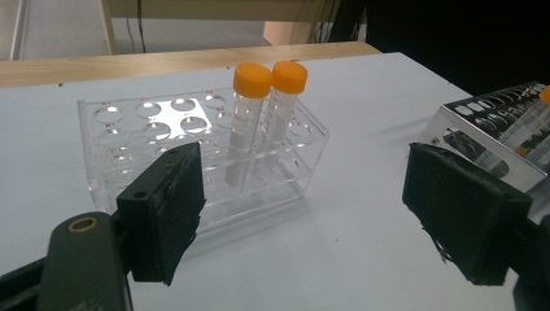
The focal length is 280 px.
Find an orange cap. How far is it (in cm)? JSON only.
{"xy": [253, 74], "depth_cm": 15.0}
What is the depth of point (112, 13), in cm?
126.4
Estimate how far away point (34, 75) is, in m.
0.338
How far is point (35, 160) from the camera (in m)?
0.230
